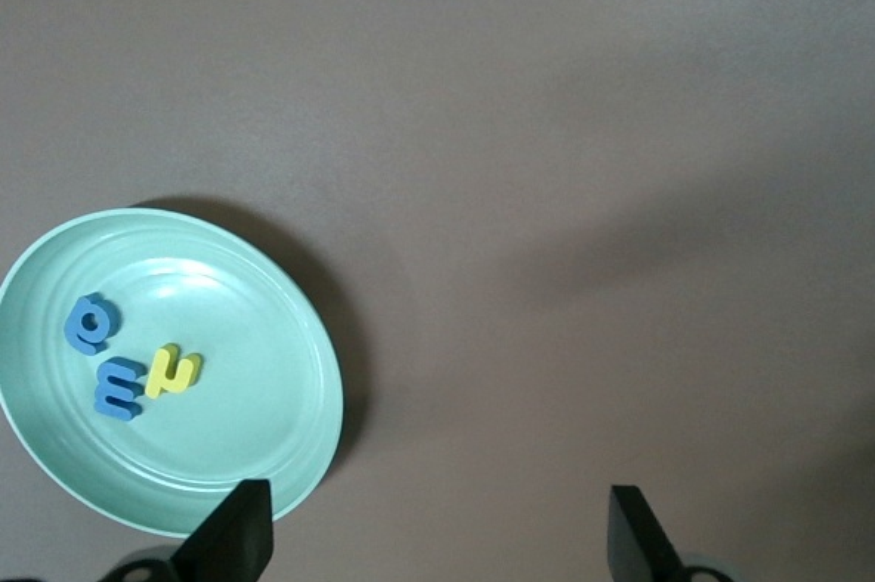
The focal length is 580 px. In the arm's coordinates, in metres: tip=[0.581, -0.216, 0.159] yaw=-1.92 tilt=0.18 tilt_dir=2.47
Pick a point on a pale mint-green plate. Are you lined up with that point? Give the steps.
Pale mint-green plate: pixel (188, 285)
Going straight down, the gripper lands at: (475, 332)
Error right in the image: about -0.161 m
Error up in the image: about 0.030 m
Image right, in the arm's axes = (cos(yaw), sin(yaw)) = (cos(-1.92), sin(-1.92)) = (-0.342, -0.940)
Image up, in the arm's axes = (-sin(yaw), cos(yaw)) = (0.940, -0.342)
Move = error right * image right + error up * image up = -0.161 * (-0.342, -0.940) + 0.030 * (0.940, -0.342) = (0.083, 0.141) m
New position = tip + move = (0.581, -0.216) + (0.083, 0.141) = (0.664, -0.075) m
Length of the move = sqrt(0.083^2 + 0.141^2) = 0.164 m
Lined up (within 0.02 m)? 0.164 >= 0.02, so no
